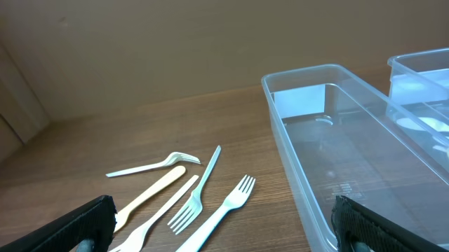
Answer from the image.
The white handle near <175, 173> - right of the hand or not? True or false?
False
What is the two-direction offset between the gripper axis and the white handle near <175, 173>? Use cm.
Left by 7.8 centimetres, down by 15.5 centimetres
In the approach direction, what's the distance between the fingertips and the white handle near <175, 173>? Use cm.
22.2 centimetres
